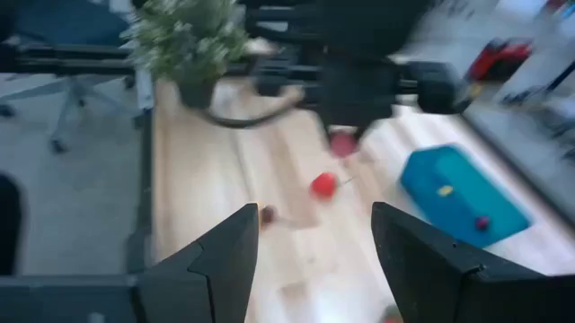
1. If you removed whichever of the leafy green plant or the red cherry at <324, 184> is further right in the image, which would remain?
[A] the red cherry
[B] the leafy green plant
B
2. If this photo were flipped left-to-right, would the leafy green plant be to the right or left of the red cherry at <324, 184>?
[A] left
[B] right
B
3. Viewed upside down, would the leafy green plant look higher in the photo than the red cherry at <324, 184>?
[A] yes
[B] no
B
4. Sweeping a ruler's edge top-to-bottom across the picture, which object does it meet first, the red cherry at <324, 184> or the leafy green plant?
[A] the leafy green plant
[B] the red cherry
A
